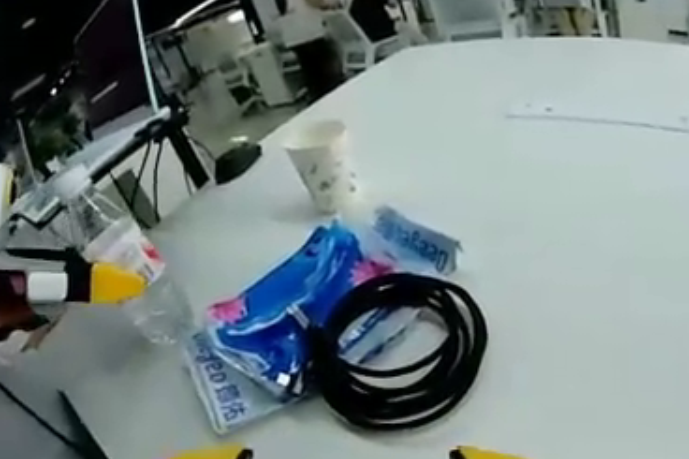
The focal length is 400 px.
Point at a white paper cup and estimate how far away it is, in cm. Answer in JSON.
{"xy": [317, 148], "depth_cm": 36.0}
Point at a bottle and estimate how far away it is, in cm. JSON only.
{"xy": [105, 233], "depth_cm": 25.9}
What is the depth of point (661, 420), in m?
0.146
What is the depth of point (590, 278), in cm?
23.7
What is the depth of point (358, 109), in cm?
68.5
